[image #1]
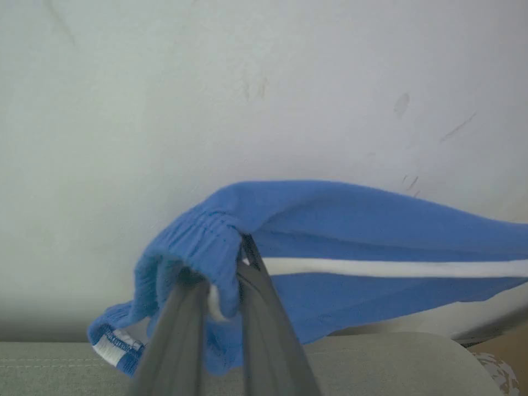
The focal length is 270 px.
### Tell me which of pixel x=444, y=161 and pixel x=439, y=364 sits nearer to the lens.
Pixel x=444, y=161

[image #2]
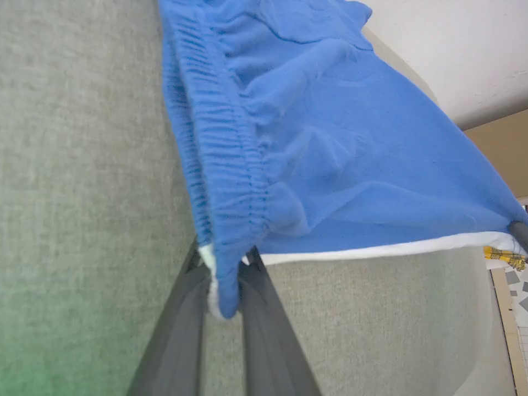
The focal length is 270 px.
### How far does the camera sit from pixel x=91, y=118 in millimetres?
85 mm

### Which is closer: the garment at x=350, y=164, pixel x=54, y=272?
Pixel x=54, y=272

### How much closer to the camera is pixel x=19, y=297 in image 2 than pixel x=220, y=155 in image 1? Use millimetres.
111 mm

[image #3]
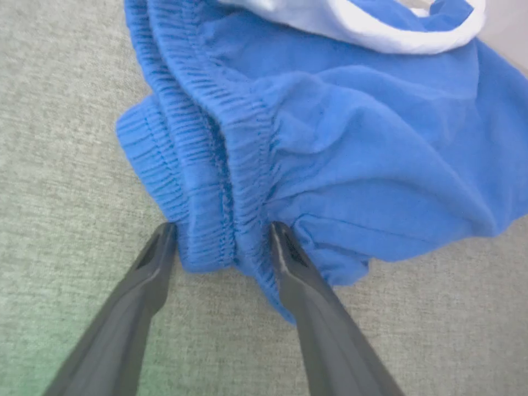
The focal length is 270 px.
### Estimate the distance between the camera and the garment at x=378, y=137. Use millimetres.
98 mm

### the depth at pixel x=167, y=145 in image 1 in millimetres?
164 mm

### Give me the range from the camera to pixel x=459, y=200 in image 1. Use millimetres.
260 mm

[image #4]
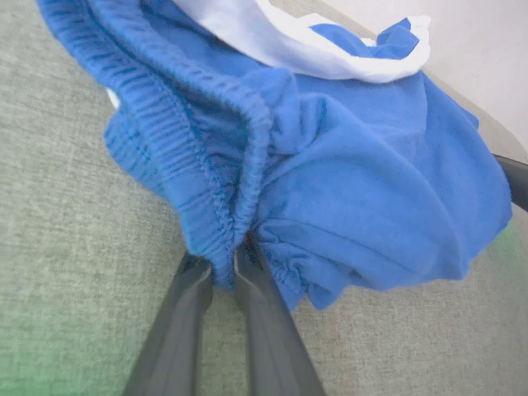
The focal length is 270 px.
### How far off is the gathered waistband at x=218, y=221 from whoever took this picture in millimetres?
78 mm

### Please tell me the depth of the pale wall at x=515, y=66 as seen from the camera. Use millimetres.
480 mm

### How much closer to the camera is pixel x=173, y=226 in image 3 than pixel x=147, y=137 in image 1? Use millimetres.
67 mm

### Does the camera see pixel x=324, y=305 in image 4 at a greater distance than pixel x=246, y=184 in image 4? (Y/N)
Y

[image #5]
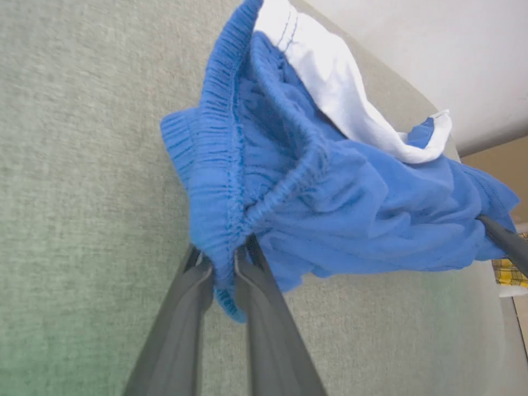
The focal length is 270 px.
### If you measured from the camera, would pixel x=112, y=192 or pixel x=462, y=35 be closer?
Pixel x=112, y=192

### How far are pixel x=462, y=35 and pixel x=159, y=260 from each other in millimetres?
677 mm

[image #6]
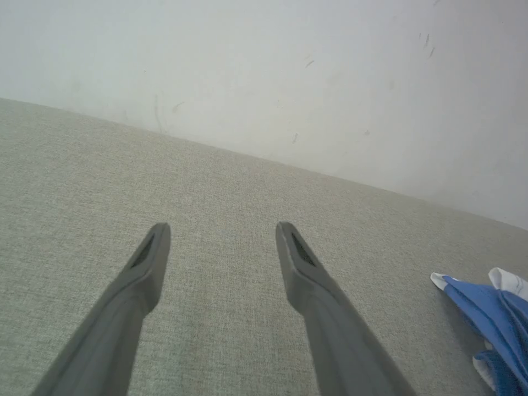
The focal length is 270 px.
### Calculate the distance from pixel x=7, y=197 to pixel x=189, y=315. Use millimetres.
173 mm

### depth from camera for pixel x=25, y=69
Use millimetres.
415 mm

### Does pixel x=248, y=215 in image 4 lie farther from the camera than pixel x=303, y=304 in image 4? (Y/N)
N

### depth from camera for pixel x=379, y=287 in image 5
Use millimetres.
203 mm

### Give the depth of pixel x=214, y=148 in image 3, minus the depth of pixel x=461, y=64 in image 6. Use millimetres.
-375 mm

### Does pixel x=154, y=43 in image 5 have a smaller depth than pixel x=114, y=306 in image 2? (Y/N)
N

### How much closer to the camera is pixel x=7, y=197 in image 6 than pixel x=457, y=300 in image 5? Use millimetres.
109 mm

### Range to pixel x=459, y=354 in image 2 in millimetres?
291 mm

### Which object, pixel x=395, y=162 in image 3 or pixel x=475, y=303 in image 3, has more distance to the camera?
Pixel x=475, y=303 in image 3

